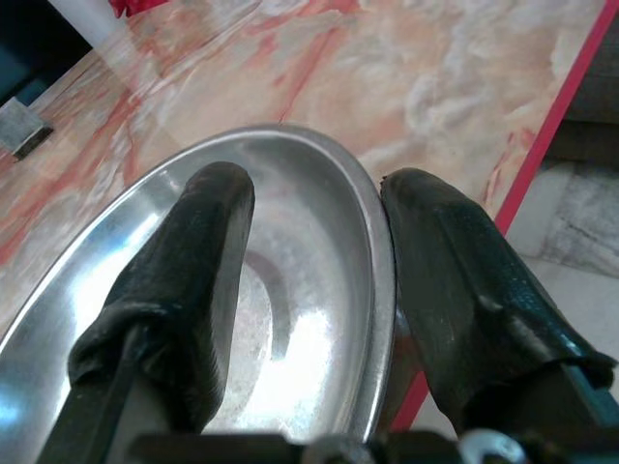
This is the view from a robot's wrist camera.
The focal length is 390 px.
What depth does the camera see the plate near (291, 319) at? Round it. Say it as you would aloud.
Fourteen centimetres.
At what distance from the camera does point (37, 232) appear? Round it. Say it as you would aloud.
Thirty-three centimetres.
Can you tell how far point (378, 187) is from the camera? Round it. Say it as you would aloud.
Seventeen centimetres.
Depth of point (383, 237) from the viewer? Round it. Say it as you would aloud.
Ten centimetres.
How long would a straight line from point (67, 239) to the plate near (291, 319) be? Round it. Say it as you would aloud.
Twenty-three centimetres.
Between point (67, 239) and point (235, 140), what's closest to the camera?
Point (235, 140).
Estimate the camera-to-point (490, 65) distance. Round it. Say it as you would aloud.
Eighteen centimetres.
